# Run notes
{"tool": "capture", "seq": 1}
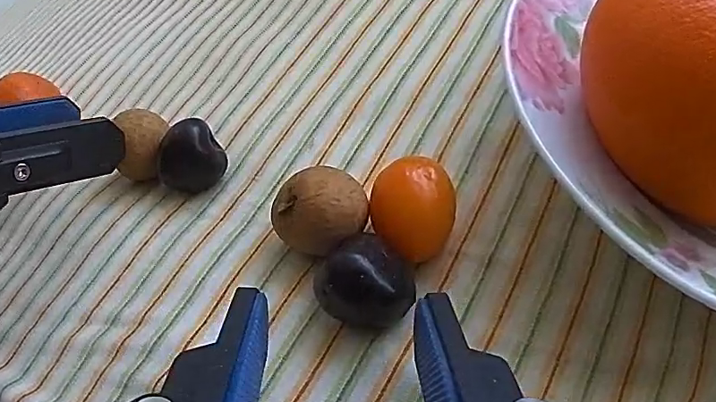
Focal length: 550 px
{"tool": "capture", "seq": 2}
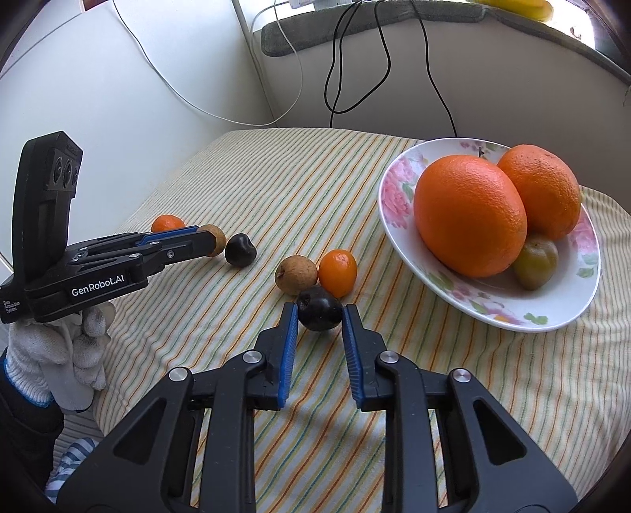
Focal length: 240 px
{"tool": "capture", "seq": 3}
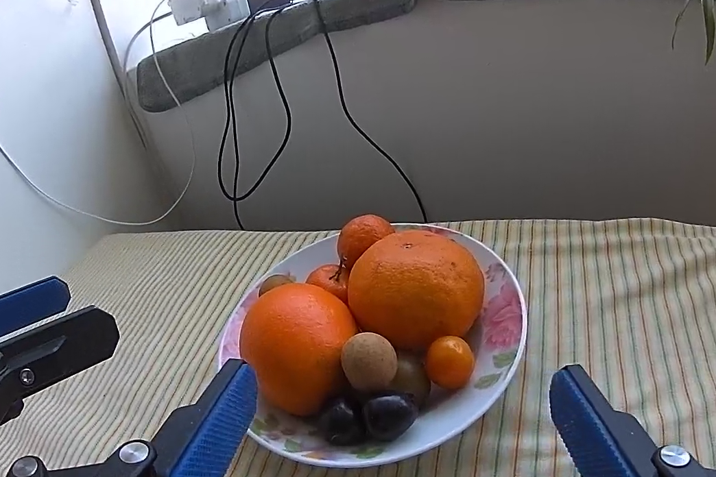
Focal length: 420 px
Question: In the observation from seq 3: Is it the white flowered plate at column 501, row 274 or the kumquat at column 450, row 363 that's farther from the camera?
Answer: The farther one is the white flowered plate.

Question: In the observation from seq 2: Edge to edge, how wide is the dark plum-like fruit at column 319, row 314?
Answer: Something like 2.6 centimetres.

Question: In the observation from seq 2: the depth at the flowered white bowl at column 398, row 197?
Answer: The flowered white bowl at column 398, row 197 sits about 15.6 centimetres away.

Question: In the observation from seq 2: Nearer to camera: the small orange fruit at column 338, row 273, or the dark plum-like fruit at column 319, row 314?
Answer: That's the dark plum-like fruit.

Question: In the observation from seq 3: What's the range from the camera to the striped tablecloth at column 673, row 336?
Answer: 21.0 centimetres.

